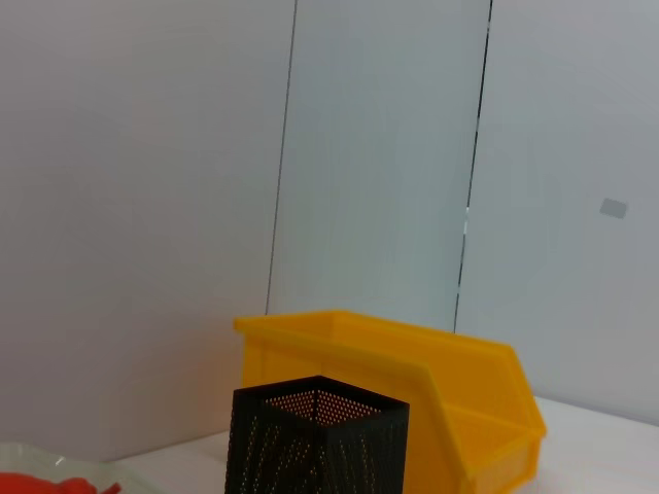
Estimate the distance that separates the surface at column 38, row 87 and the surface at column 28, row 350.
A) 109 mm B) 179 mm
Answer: B) 179 mm
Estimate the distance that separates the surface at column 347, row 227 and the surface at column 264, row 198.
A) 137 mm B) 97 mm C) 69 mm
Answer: A) 137 mm
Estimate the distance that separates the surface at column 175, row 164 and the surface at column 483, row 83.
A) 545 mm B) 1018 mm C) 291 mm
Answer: A) 545 mm
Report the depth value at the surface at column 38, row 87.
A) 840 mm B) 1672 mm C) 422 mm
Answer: C) 422 mm
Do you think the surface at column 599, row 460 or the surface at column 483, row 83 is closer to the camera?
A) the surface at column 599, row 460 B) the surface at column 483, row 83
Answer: A) the surface at column 599, row 460
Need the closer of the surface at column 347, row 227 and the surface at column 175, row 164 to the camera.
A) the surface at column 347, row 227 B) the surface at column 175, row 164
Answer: B) the surface at column 175, row 164
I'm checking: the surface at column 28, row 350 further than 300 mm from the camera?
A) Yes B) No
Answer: A) Yes
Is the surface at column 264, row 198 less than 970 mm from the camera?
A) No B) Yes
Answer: B) Yes
